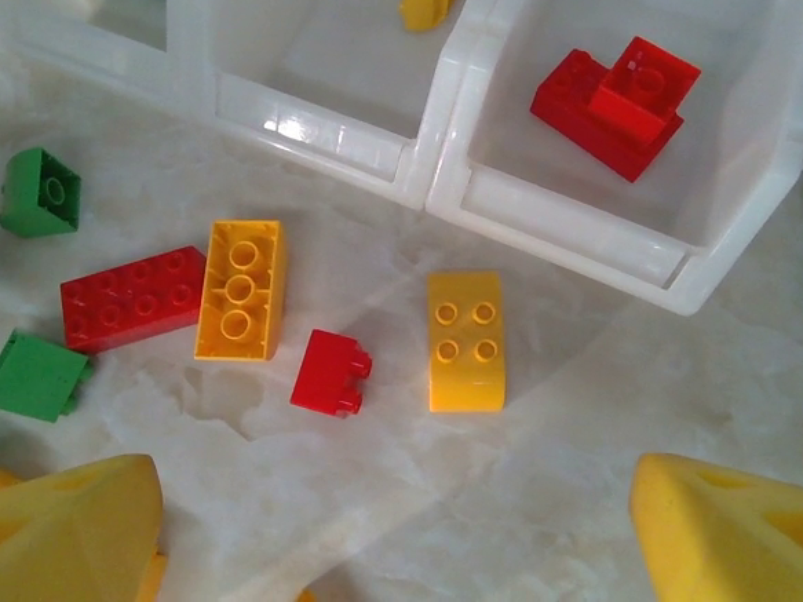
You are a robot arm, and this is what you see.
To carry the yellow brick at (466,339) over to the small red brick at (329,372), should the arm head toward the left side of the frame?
Yes
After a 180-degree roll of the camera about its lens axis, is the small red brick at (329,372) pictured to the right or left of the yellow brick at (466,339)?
Right
